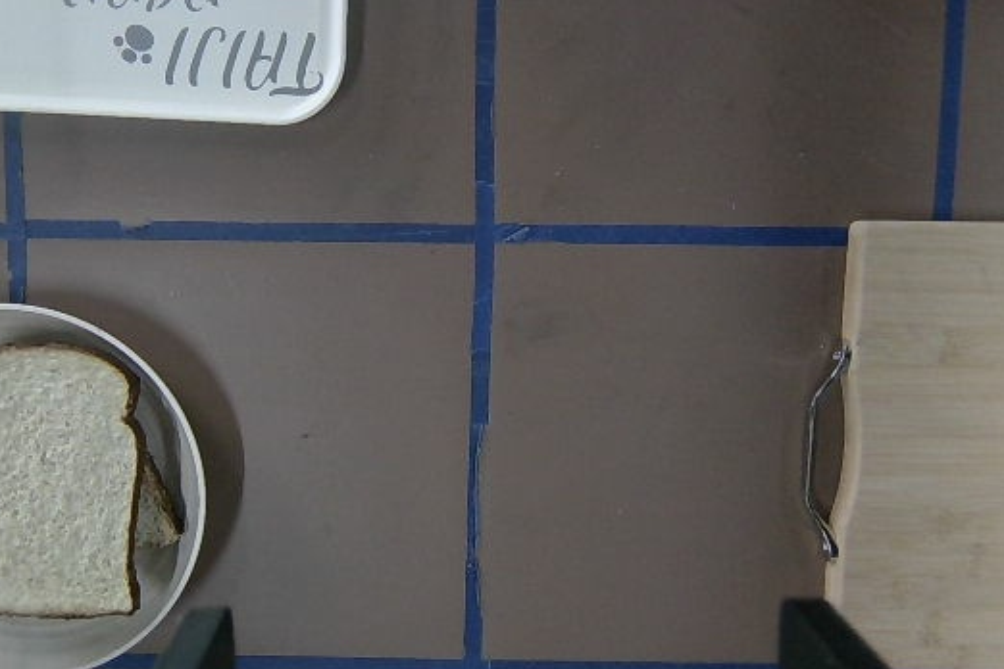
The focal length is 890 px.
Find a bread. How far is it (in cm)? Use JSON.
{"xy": [31, 473], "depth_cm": 44.0}
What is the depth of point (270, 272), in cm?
46.7
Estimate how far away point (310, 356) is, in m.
0.472
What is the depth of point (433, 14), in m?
0.451
